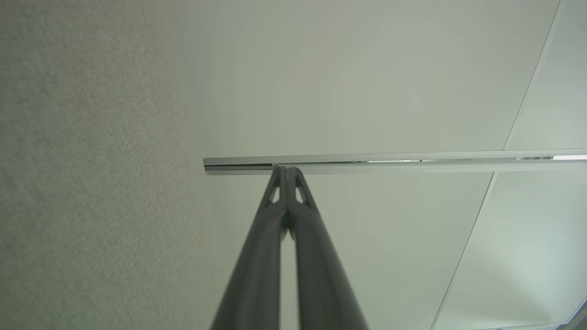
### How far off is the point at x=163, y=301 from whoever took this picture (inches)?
10.1 in.

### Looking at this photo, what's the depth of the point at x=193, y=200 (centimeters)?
36.5 cm.

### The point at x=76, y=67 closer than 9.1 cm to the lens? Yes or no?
No.

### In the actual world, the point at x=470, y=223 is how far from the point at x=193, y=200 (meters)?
0.908 m.

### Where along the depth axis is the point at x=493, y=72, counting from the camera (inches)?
23.0 in.

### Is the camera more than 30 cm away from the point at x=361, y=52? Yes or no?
Yes.

